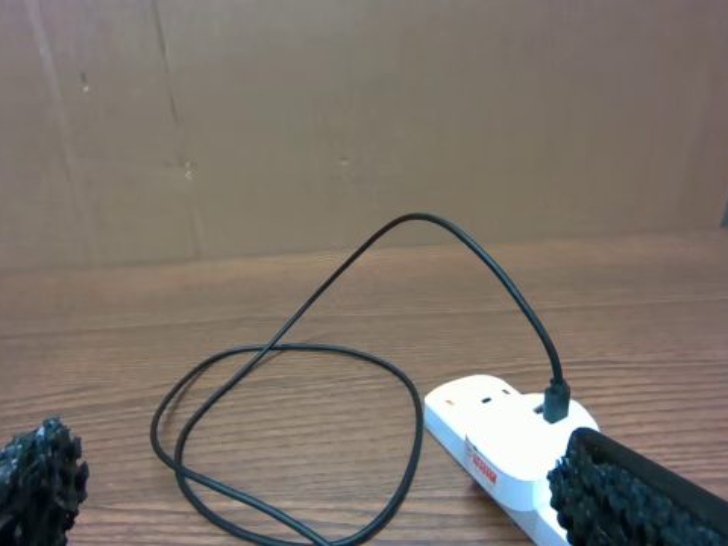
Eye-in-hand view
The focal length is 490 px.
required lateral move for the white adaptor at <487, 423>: Right
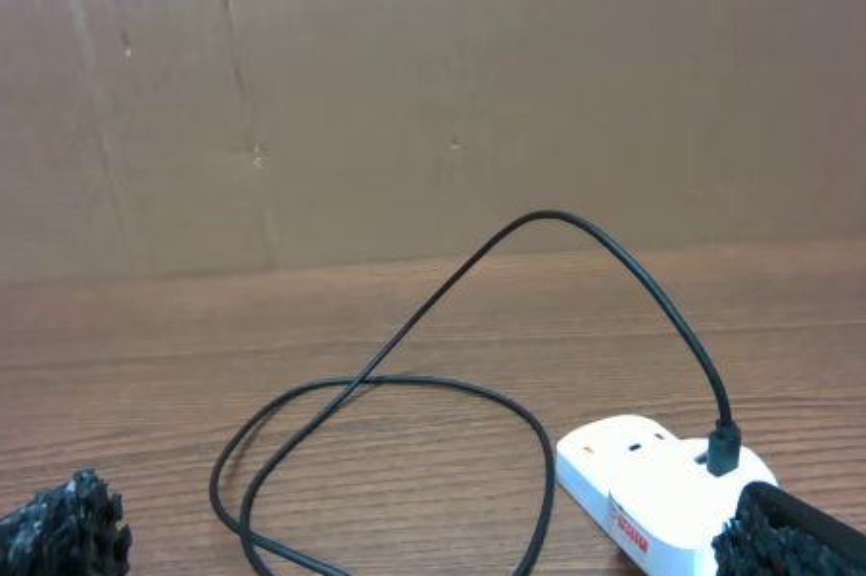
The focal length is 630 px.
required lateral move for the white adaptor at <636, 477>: Right
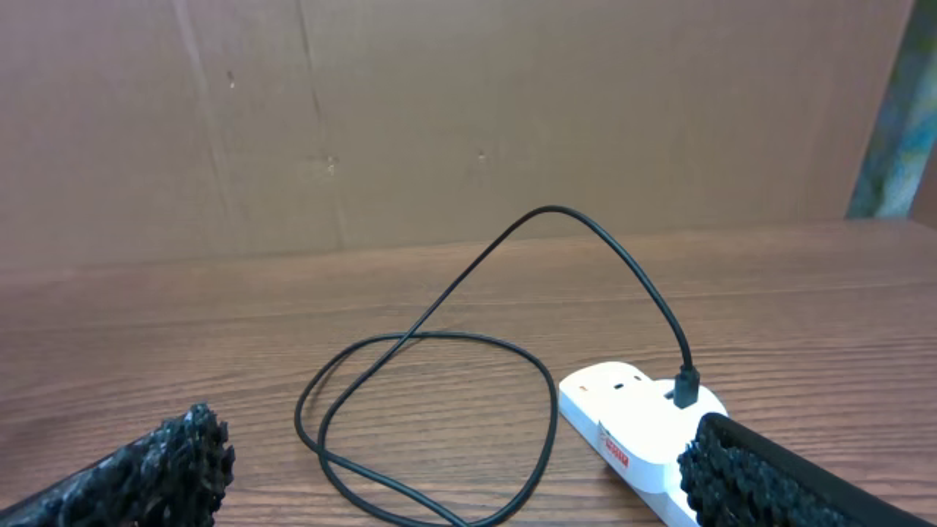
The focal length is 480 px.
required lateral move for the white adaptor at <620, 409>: Right
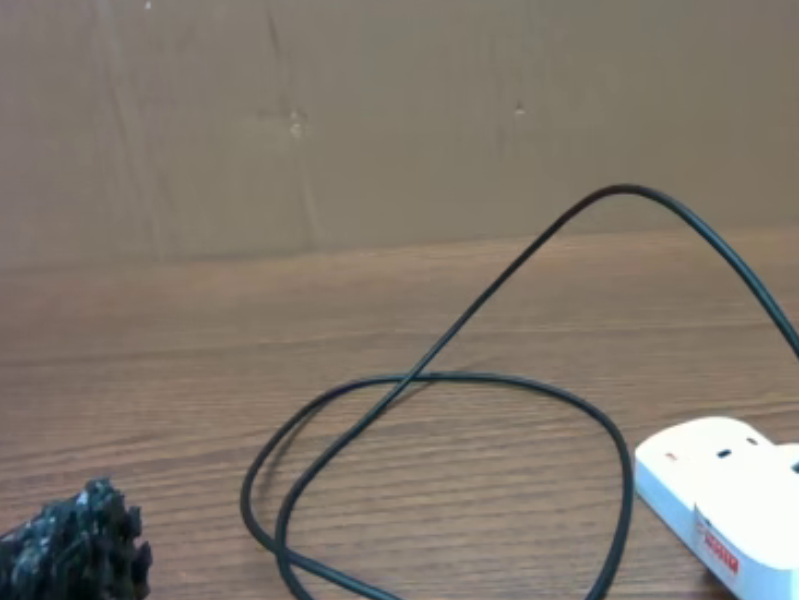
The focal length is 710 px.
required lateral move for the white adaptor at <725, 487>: Right
